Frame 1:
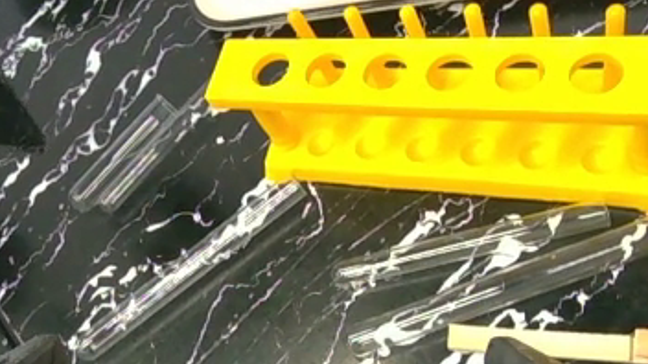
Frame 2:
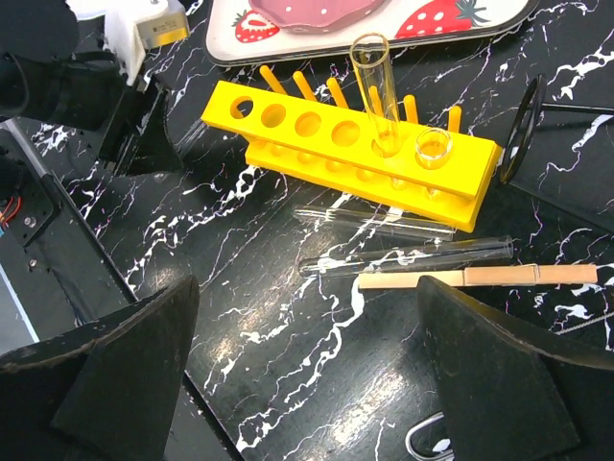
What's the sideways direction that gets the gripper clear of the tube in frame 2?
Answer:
left
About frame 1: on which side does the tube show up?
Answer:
right
